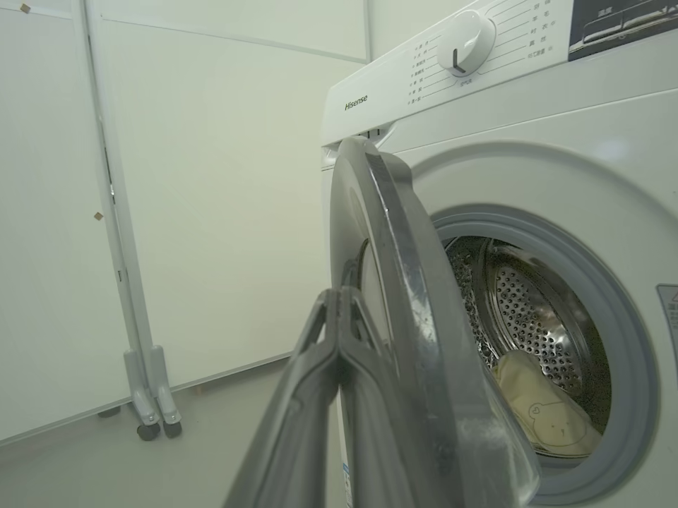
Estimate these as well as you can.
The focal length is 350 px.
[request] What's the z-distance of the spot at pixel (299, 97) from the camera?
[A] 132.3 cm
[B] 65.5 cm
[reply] [A]
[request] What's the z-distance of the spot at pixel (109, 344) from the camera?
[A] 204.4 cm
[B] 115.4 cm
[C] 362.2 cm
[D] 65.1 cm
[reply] [B]
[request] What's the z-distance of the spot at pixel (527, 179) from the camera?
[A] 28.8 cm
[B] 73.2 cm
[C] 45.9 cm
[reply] [A]
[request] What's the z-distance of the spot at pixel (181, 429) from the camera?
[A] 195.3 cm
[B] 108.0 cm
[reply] [B]
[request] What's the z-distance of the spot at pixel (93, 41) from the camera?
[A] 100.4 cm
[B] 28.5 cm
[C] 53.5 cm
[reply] [A]
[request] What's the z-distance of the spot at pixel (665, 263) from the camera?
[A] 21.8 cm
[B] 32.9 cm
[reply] [A]
